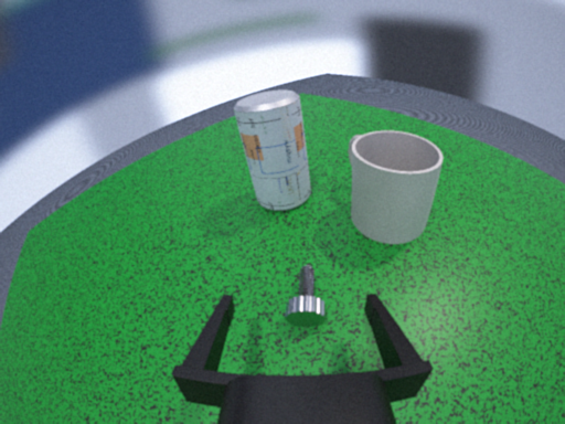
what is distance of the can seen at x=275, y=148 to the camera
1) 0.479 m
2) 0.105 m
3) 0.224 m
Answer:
3
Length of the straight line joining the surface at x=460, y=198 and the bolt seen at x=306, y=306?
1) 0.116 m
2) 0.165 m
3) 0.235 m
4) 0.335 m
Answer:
3
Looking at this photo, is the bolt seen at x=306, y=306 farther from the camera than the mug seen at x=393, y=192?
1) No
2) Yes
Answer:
1
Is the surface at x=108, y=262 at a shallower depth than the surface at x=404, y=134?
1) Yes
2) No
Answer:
2
